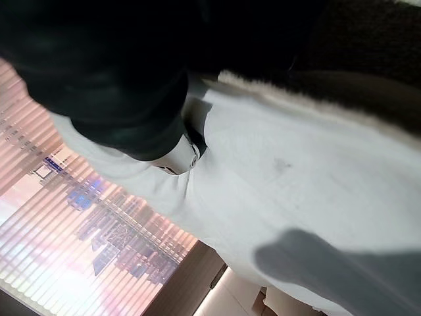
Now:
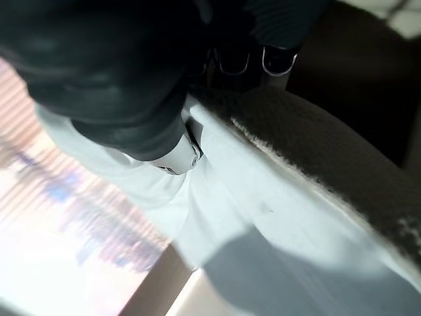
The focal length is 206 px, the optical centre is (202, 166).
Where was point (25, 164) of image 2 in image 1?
[52, 170]
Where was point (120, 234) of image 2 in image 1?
[137, 243]
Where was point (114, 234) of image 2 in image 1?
[131, 243]
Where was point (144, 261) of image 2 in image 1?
[160, 272]
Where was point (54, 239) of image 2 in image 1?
[74, 245]
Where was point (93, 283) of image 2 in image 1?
[109, 291]
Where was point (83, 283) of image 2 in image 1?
[100, 291]
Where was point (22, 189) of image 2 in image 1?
[47, 194]
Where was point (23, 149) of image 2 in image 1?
[51, 154]
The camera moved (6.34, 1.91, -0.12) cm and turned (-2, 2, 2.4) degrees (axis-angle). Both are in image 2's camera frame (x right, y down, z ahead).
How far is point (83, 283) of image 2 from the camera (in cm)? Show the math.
Match in image 1: (100, 291)
Lens distortion: small
Corrected for the turn = (100, 291) rotated by (2, -2, -2.4) degrees = (98, 288)
Parallax in x = 98 − 83 = 15 px
Pixels from centre = 98 − 202 = -104 px
Depth = (focal length × move right − pixels from centre × move ahead) ÷ parallax = (206 × 6.34 − (-104) × (-0.12)) ÷ 15 = (1306.04 − 12.48) ÷ 15 = 1293.56 ÷ 15 = 86.2 cm
